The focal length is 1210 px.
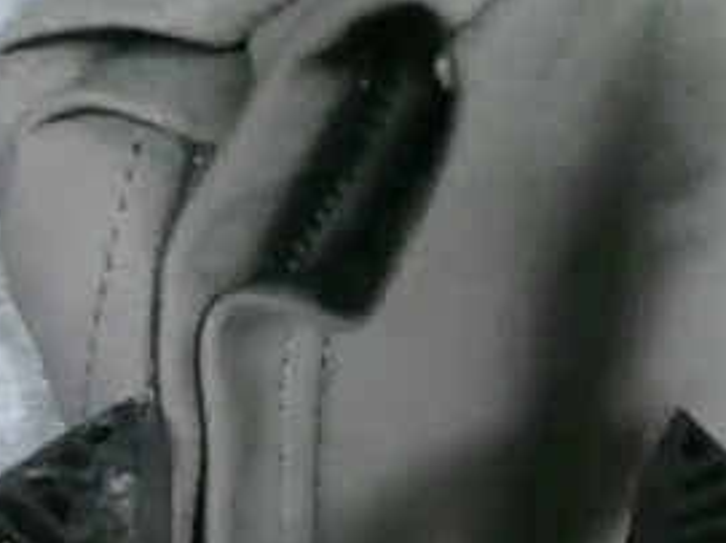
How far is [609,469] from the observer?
5.58 inches

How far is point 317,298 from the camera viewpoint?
0.122 meters

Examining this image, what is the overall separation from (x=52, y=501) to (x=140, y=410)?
14 mm

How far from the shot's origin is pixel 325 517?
0.135 meters

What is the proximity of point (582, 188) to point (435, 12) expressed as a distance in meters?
0.027

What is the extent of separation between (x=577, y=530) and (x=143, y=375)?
0.055 m

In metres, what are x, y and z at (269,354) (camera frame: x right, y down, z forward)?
(-0.010, 0.009, 0.125)

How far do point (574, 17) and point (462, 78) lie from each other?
1.3 centimetres

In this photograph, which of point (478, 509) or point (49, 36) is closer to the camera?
point (49, 36)

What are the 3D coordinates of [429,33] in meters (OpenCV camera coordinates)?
(0.006, -0.022, 0.116)

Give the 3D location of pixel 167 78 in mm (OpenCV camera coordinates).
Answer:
(-18, -18, 113)

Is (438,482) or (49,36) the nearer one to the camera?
(49,36)

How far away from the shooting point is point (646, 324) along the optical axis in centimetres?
13.6

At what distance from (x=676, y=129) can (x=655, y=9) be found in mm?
13

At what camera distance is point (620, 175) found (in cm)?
13.0

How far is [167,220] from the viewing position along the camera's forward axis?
117mm

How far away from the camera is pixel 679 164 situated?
0.428 feet

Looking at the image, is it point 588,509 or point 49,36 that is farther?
point 588,509

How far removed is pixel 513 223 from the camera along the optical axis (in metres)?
0.129

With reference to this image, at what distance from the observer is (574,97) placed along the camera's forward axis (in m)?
0.125

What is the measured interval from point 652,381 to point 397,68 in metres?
0.048
